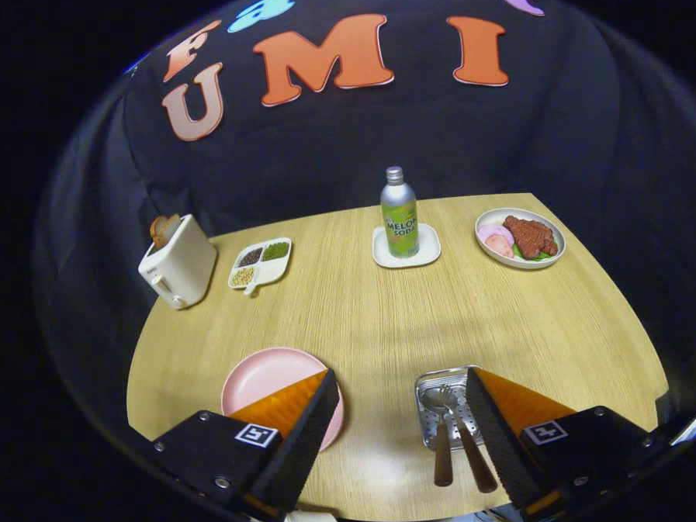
[INFO] the soda bottle at column 399, row 216 distance from viewpoint: 41.2 cm
[INFO] depth to the divided condiment dish at column 261, row 264: 56.2 cm
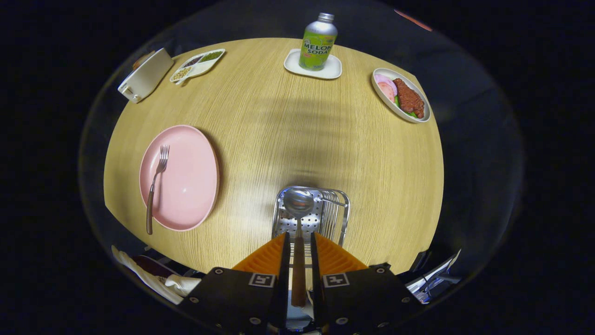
[INFO] the round wooden table at column 288, row 121 distance from viewpoint: 26.0 cm
[INFO] depth to the pink plate at column 185, row 181: 22.0 cm
